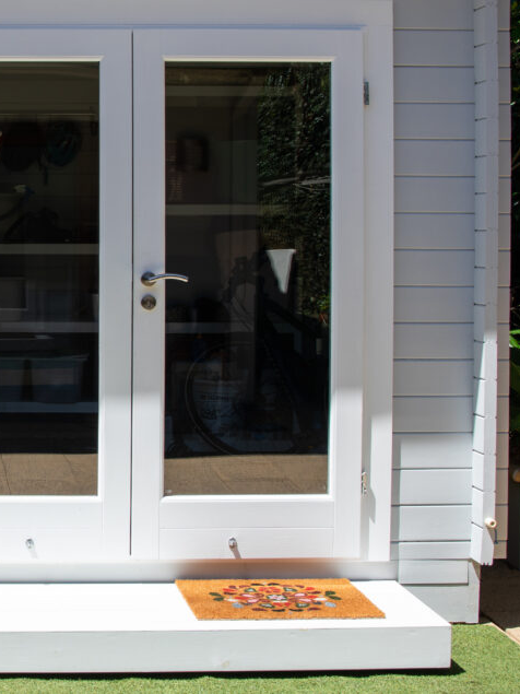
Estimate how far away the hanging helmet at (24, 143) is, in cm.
326.0
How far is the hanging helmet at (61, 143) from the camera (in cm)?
326.2
